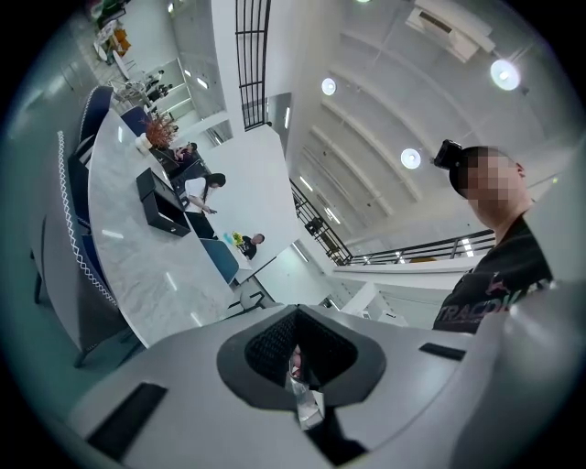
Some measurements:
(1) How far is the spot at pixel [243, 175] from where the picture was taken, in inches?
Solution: Estimated at 137.2 inches.
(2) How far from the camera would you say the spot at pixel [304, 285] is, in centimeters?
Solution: The spot at pixel [304, 285] sits about 548.8 centimeters away.
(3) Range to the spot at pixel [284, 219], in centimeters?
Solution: It's roughly 366.4 centimeters from the lens.
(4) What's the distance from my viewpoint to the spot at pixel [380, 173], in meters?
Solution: 4.272 meters or so.
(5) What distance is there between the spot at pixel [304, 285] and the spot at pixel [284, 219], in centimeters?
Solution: ~313.9 centimeters
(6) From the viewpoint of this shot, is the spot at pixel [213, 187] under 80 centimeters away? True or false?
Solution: False
